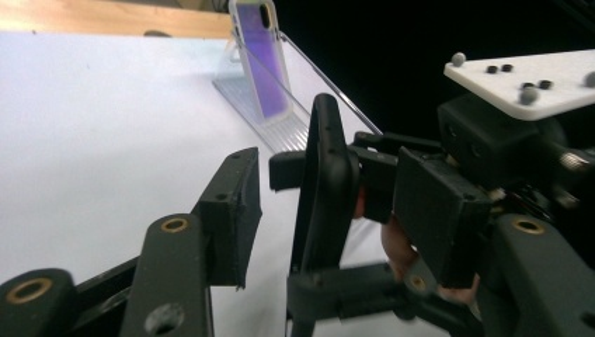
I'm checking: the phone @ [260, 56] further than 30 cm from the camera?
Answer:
Yep
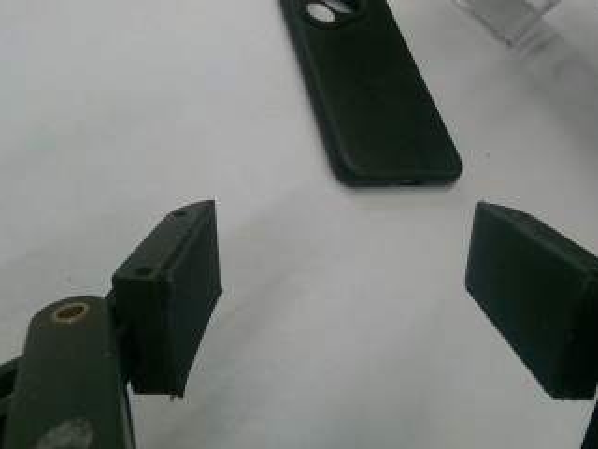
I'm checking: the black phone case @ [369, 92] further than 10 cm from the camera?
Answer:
Yep
